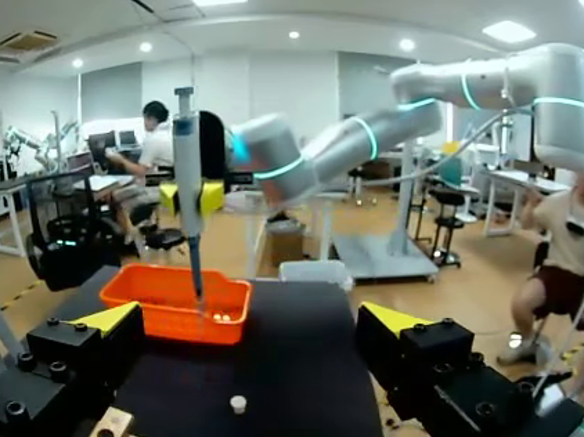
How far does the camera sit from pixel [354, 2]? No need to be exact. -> approx. 270cm
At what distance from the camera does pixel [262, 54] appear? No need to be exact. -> approx. 469cm
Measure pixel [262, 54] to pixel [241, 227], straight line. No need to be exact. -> approx. 334cm
